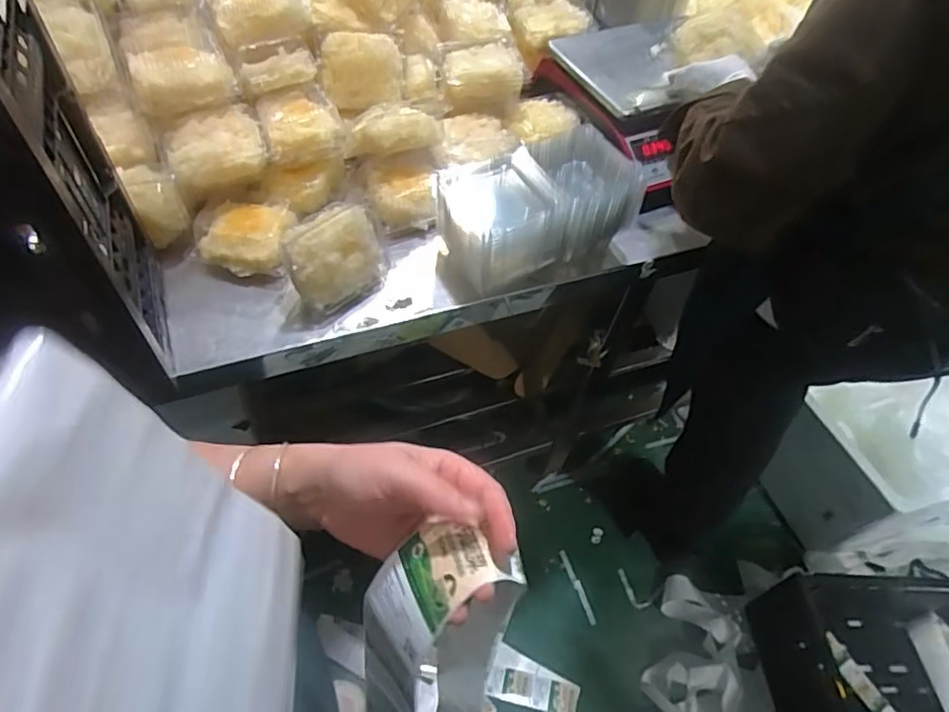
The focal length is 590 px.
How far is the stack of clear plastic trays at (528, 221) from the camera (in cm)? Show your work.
Opposite edges: (442, 241), (643, 175)
Real size ≈ 27.6 cm
Size in pixels = √((643 - 442)² + (241 - 175)²) = 212 px
Depth = focal length × real size / size in pixels = 590 × 27.6 / 212 = 76.8 cm
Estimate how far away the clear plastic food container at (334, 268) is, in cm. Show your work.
Opposite edges: (289, 279), (379, 239)
Real size ≈ 11.9 cm
Size in pixels = √((379 - 289)² + (279 - 239)²) = 98 px
Depth = focal length × real size / size in pixels = 590 × 11.9 / 98 = 71.6 cm
